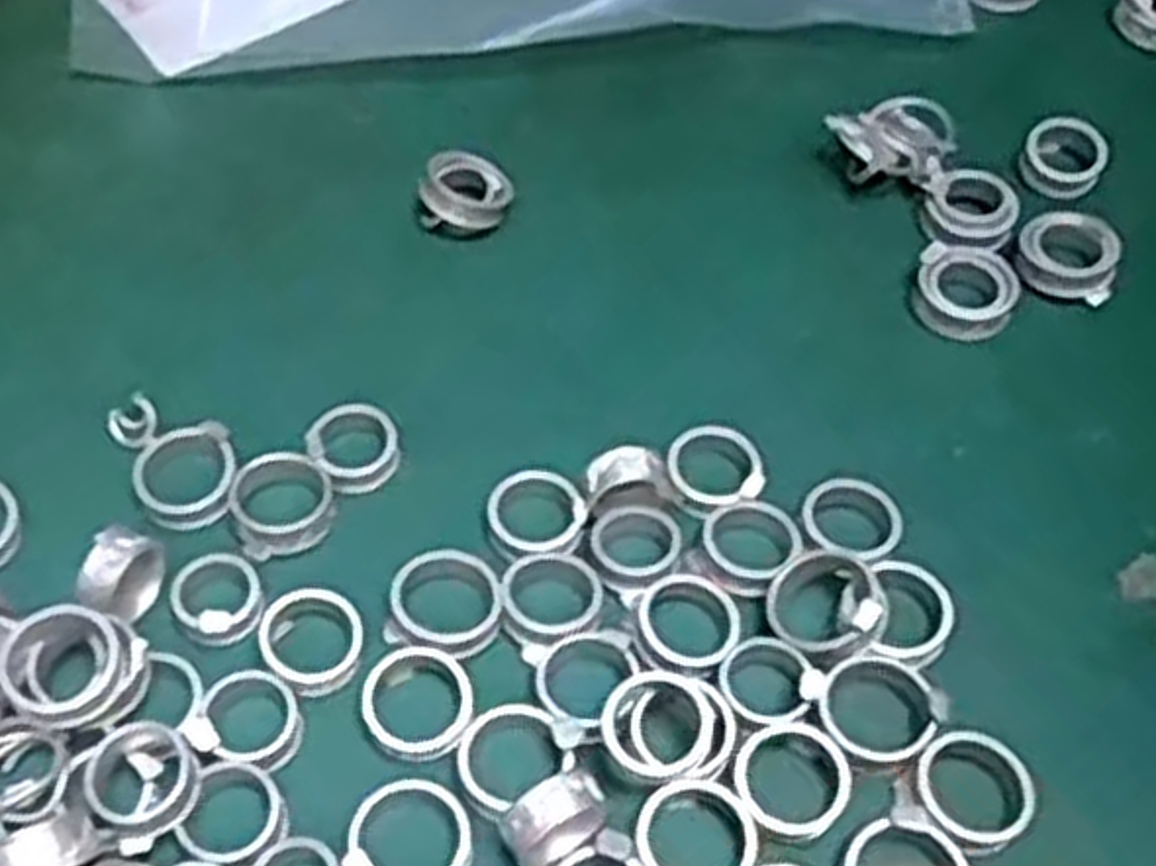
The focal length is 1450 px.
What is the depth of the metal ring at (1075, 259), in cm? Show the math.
Edge pixels: (1014, 257), (1122, 257)
Physical size ≈ 3.2 cm
Size in pixels = 1122 − 1014 = 108 px
Depth = focal length × physical size / size in pixels = 1450 × 3.2 / 108 = 43.0 cm
